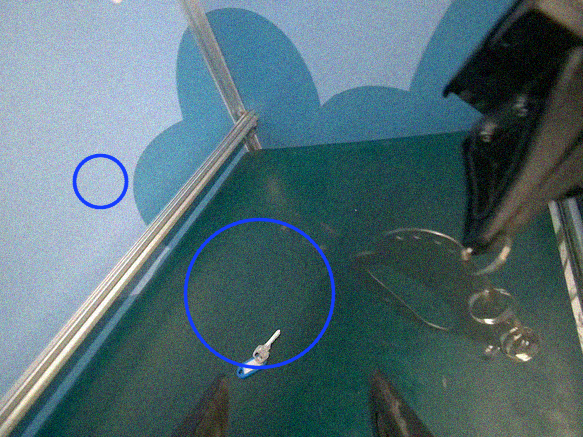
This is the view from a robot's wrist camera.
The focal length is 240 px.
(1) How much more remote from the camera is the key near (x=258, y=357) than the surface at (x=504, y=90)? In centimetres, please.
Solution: 20.7 cm
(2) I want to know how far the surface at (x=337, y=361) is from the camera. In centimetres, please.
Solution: 31.6 cm
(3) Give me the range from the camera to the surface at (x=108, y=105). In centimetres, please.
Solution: 49.6 cm
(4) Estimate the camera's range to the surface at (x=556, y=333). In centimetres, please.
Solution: 26.5 cm
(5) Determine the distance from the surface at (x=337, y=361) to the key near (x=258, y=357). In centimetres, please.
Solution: 11.8 cm
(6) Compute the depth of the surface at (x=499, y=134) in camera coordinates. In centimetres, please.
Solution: 14.4 cm
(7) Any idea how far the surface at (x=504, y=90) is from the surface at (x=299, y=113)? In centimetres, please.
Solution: 60.7 cm
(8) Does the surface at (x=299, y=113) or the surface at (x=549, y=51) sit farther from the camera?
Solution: the surface at (x=299, y=113)
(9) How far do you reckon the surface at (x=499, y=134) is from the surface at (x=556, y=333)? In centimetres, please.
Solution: 27.8 cm
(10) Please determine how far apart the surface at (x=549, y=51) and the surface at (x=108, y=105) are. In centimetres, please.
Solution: 61.4 cm
